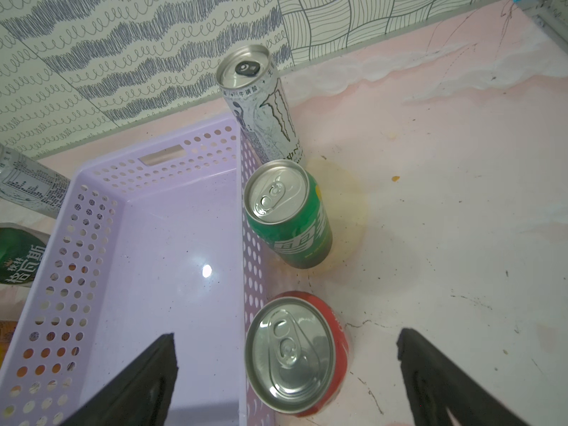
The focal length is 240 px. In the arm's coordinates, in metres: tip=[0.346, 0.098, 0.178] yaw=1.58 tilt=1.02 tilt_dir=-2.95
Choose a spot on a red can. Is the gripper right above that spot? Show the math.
Red can: pixel (294, 354)
Spot straight below the gripper: (310, 349)
Offset right in the image ~ -0.009 m
Offset up in the image ~ -0.003 m
Image right, in the arm's axes = (cos(yaw), sin(yaw)) = (cos(1.58), sin(1.58)) = (-0.009, 1.000)
Image up, in the arm's axes = (-sin(yaw), cos(yaw)) = (-1.000, -0.009)
Move = offset right * image right + offset up * image up = -0.009 * (-0.009, 1.000) + (-0.003) * (-1.000, -0.009) = (0.003, -0.009) m
Goal = tip + move = (0.346, 0.098) + (0.003, -0.009) = (0.349, 0.089) m
Distance to move = sqrt(0.003**2 + (-0.009)**2) = 0.009 m
Lined up (within 0.02 m)? 0.009 < 0.02, so yes
